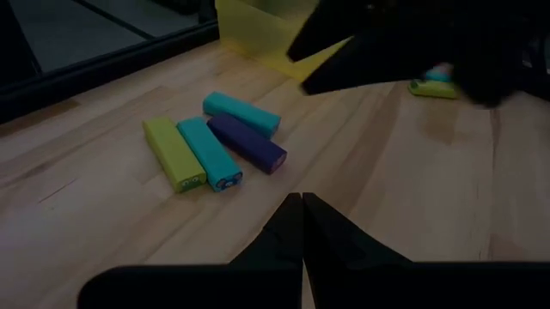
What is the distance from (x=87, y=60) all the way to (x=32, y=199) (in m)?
0.159

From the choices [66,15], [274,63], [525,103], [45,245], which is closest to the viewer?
[45,245]

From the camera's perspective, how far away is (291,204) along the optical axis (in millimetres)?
92

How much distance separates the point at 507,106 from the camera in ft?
1.360

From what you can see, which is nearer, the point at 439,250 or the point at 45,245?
the point at 45,245

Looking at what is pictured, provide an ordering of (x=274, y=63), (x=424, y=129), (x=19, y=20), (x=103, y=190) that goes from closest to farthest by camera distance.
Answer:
(x=103, y=190), (x=424, y=129), (x=274, y=63), (x=19, y=20)

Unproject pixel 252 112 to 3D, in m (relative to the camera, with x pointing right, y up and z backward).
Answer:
(-0.024, 0.044, -0.274)

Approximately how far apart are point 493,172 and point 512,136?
0.103m

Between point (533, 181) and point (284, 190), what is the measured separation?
0.279 m

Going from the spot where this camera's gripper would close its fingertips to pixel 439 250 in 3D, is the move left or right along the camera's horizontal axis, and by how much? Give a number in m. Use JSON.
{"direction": "right", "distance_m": 0.117}

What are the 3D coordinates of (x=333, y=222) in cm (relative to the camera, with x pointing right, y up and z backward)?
(1.6, -1.8, -7.7)

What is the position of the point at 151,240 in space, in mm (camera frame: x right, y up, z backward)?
(-82, -55, -182)

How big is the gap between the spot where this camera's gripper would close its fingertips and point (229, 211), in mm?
111

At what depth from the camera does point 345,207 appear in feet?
0.754

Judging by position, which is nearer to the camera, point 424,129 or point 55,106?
point 55,106

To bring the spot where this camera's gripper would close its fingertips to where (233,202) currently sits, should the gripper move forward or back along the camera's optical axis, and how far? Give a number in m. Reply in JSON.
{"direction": "forward", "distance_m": 0.105}

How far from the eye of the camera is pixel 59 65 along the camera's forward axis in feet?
5.332

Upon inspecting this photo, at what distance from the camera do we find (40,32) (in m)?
1.850

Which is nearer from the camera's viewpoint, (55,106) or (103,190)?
(103,190)

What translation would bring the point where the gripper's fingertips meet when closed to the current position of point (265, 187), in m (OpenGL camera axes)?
(-0.020, -0.006, -0.120)

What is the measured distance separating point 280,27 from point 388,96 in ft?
0.555

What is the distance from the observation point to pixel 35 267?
15.9cm

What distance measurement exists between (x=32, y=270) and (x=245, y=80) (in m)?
0.263

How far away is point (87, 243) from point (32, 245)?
0.030 meters

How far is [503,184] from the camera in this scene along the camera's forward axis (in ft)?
0.936

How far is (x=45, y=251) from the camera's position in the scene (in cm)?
16.6

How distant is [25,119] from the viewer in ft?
0.773
